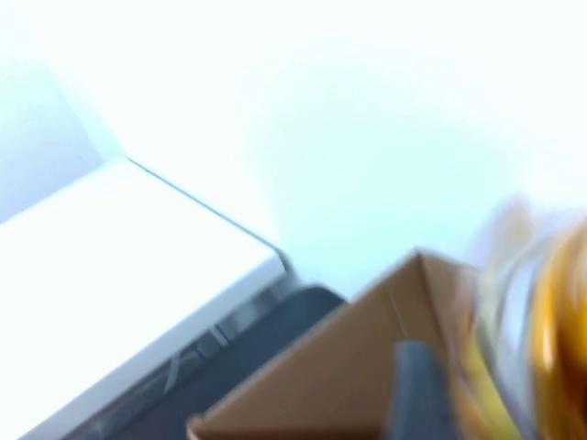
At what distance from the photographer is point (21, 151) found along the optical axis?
1133 mm

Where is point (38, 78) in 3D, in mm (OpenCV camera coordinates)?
(-496, -301, 1097)

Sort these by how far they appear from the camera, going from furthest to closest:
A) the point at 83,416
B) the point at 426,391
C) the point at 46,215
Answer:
the point at 46,215
the point at 83,416
the point at 426,391

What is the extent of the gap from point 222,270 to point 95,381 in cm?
18.9

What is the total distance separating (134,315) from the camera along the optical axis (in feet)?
2.197

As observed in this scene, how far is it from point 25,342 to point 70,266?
0.147 metres

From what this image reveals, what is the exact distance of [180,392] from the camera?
576 millimetres

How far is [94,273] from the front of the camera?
30.54 inches

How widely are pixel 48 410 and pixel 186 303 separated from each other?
0.591ft

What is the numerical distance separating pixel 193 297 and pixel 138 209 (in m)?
0.283

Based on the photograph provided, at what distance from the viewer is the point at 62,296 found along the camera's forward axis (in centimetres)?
75.5

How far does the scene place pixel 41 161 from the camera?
3.803ft

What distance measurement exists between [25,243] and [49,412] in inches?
16.62

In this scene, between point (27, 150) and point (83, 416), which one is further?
point (27, 150)

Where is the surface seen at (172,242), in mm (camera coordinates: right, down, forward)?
(-165, 15, 773)

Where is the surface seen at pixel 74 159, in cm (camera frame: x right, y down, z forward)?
(-46.1, -15.3, 119.0)

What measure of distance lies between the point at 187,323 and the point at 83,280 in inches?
8.41

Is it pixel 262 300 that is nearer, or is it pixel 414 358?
pixel 414 358

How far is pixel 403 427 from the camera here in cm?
8.5

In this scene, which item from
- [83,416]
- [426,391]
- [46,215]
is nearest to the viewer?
[426,391]

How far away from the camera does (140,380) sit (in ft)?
1.990

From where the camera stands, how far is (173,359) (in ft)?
2.059

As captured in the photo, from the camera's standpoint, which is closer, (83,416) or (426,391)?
(426,391)
